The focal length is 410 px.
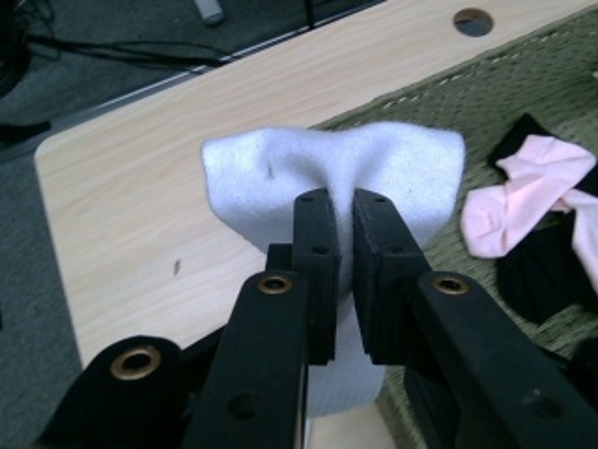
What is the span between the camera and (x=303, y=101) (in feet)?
1.554

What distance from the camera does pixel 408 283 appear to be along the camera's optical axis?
3.27 inches

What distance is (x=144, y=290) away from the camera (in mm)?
404

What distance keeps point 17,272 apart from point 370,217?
128.5 cm

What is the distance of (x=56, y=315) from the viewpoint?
1.059 m

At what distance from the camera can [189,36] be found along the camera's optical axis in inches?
55.94

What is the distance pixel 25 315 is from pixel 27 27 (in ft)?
3.517

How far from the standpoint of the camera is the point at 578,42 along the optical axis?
37.1 cm

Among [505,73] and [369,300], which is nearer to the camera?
[369,300]

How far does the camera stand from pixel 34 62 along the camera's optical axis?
1438 millimetres

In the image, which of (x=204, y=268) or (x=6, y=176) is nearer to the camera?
(x=204, y=268)

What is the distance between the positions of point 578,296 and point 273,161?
0.334m

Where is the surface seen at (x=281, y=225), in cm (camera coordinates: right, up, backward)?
(-0.7, 0.0, -15.6)

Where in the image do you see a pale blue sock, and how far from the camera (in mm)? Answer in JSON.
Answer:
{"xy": [327, 169], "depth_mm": 131}

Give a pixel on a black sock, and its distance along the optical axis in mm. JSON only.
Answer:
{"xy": [533, 281], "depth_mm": 357}

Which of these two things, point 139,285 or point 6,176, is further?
point 6,176

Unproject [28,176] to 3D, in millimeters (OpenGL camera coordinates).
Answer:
(-803, 142, -1227)

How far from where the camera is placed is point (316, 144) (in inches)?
5.38

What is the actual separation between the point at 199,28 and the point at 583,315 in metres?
1.453
